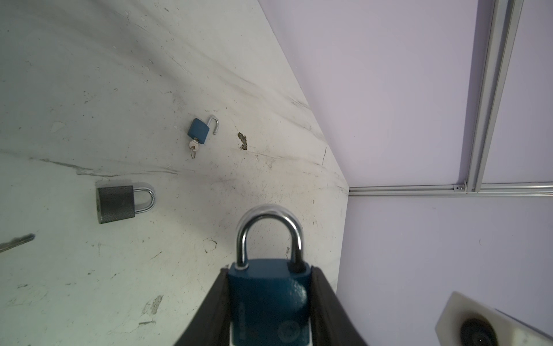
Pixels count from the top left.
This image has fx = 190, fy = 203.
Q: Camera-to-dark blue padlock seen at (269, 299) range?
Options: 0.079 metres | 0.038 metres
A: 0.079 metres
Q: Camera-to-table seen at (89, 75) range?
Options: 0.130 metres | 0.191 metres
A: 0.191 metres
Q: Camera-to-surface at (407, 164) range?
Options: 1.421 metres | 0.315 metres | 0.669 metres | 0.148 metres
A: 0.669 metres
Q: Camera-to-surface at (63, 310) range?
Options: 0.018 metres | 0.167 metres | 0.080 metres | 0.038 metres
A: 0.167 metres
